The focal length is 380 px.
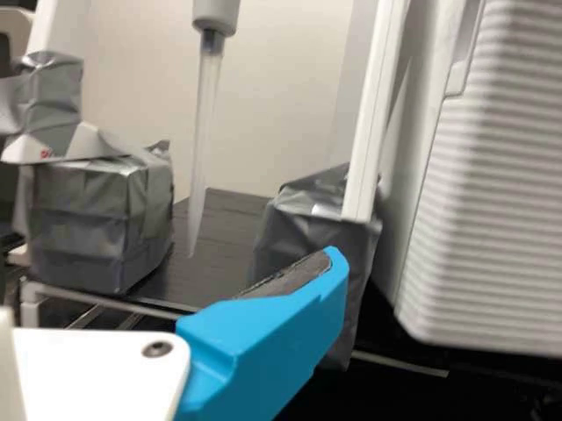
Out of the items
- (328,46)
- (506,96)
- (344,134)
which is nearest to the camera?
(506,96)

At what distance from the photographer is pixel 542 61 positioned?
219 mm

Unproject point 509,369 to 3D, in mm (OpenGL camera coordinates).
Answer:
(188, -131, -319)

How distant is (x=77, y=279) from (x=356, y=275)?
0.246 meters

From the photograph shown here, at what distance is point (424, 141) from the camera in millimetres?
278

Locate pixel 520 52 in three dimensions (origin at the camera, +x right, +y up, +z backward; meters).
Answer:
(0.136, 0.090, -0.220)

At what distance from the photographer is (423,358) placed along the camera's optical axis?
32.2 cm

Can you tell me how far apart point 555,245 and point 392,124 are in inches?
6.36

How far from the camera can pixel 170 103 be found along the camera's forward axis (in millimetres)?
921

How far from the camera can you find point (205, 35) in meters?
0.273

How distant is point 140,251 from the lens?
364 mm

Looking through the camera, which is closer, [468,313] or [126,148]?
[468,313]

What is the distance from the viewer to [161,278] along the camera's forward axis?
0.401 metres

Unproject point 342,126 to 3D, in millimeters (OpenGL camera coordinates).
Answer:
(83, 115, -519)

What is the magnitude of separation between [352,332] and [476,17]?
0.739 ft

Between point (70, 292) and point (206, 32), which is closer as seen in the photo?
point (206, 32)

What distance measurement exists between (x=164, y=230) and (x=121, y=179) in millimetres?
96

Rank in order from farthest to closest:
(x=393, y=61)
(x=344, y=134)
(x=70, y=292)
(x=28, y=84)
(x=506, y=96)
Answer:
(x=344, y=134)
(x=70, y=292)
(x=28, y=84)
(x=393, y=61)
(x=506, y=96)

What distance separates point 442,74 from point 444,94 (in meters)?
0.015

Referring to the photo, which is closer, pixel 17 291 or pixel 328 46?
pixel 17 291

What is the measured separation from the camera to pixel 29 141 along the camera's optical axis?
1.024 feet

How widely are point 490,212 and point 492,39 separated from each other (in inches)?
4.03

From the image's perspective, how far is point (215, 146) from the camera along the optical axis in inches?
36.11
